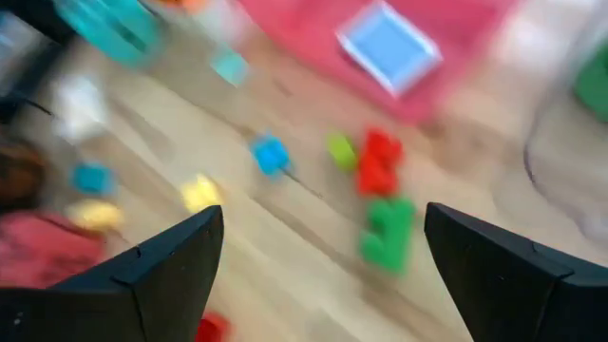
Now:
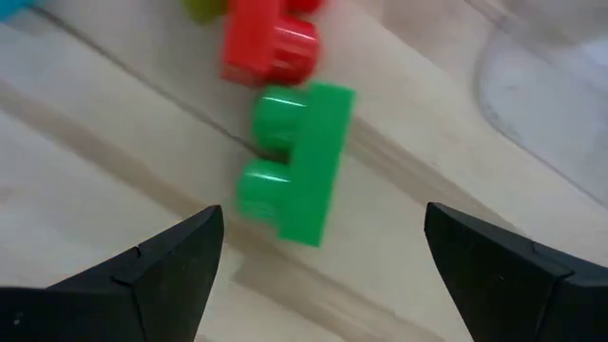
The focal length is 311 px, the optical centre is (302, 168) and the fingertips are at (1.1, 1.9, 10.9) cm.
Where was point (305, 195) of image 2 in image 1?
[391, 249]
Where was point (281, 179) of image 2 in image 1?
[380, 242]
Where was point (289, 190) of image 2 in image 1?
[384, 247]
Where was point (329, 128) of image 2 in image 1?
[401, 217]
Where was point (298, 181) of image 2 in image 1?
[388, 242]
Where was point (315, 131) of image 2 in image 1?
[395, 218]
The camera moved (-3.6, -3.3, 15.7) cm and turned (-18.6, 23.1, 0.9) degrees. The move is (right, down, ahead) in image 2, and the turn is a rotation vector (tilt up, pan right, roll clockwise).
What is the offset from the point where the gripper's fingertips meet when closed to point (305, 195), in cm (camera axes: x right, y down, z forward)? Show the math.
Match in image 1: (391, 249)
Lens distortion: small
With the camera's turn undone = (391, 249) rotated by (18.6, -23.1, -0.9) degrees = (262, 144)
Shift in y = 144 - 195 = -51 px
Pixels from centre = 144 - 168 = -24 px
Depth = (focal length * move down - pixels from centre * move ahead) / shift = (311 * (-3.3) - (-24) * 15.7) / (-51) = (-1026.3 - (-376.8)) / (-51) = -649.5 / (-51) = 12.7 cm
Right of the camera = (x - centre x) * depth / focal length = (305 - 302) * 12.7 / 311 = 0.1 cm
Down from the camera = (y - centre y) * depth / focal length = (195 - 168) * 12.7 / 311 = 1.1 cm
From the fingertips = (right, down, depth) - fingertips = (0.1, 1.1, 12.7) - (1.1, 1.9, 10.9) = (-1.0, -0.8, 1.8) cm
If I closed now, would that point be between the fingertips? no
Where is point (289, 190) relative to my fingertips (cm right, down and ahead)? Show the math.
Match in image 1: (384, 247)
Lens distortion: small
With the camera's turn undone = (384, 247) rotated by (18.6, -23.1, -0.9) degrees = (255, 142)
Shift in y = 142 - 190 = -48 px
Pixels from centre = 142 - 168 = -26 px
Depth = (focal length * move down - pixels from centre * move ahead) / shift = (311 * (-3.3) - (-26) * 15.7) / (-48) = (-1026.3 - (-408.2)) / (-48) = -618.1 / (-48) = 12.9 cm
Right of the camera = (x - centre x) * depth / focal length = (289 - 302) * 12.9 / 311 = -0.5 cm
Down from the camera = (y - centre y) * depth / focal length = (190 - 168) * 12.9 / 311 = 0.9 cm
From the fingertips = (right, down, depth) - fingertips = (-0.5, 0.9, 12.9) - (1.1, 1.9, 10.9) = (-1.6, -1.0, 2.0) cm
If I closed now, would that point be between the fingertips? no
